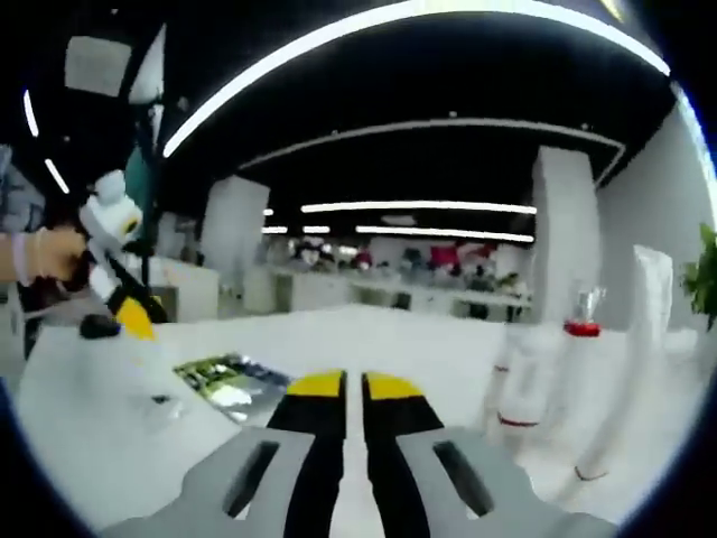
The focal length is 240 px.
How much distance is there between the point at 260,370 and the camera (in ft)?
0.997

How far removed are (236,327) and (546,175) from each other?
2.963m

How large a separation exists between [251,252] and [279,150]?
6.316 feet

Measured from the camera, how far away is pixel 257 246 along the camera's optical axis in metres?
4.244

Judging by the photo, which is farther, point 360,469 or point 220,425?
point 220,425

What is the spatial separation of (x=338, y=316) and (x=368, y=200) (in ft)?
12.652

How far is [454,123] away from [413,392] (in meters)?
2.826

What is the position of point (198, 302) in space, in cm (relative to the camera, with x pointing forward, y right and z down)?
(161.9, -128.0, 28.2)

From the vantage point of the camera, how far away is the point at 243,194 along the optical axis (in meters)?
4.109

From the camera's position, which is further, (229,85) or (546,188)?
(546,188)

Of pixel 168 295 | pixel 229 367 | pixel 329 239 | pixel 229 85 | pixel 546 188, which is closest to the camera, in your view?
pixel 229 367

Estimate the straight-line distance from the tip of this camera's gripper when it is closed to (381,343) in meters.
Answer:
0.402

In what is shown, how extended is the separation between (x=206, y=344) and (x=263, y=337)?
0.130 m

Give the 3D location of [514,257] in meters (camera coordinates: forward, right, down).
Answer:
(3.840, 3.041, -0.195)

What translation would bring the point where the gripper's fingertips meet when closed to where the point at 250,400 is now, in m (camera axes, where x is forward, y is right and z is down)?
(0.095, -0.133, 0.097)

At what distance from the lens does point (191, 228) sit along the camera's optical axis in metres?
3.863

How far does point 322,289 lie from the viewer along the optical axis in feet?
9.199

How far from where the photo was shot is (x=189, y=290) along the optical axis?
156.9 cm

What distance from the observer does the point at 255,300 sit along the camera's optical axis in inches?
133.14

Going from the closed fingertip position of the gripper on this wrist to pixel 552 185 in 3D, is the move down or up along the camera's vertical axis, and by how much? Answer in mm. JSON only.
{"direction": "up", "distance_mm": 946}

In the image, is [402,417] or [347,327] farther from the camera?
[347,327]

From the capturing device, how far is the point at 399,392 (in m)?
0.084

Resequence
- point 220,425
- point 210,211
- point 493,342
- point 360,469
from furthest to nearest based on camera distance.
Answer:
point 210,211 > point 493,342 > point 220,425 > point 360,469

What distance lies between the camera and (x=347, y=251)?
180.70 inches

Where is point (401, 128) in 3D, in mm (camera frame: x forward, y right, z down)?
(2447, 538, -1651)

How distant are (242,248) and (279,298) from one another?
1.367 meters

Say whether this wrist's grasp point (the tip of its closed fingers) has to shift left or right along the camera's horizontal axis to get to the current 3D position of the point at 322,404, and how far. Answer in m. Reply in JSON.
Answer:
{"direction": "left", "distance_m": 0.024}
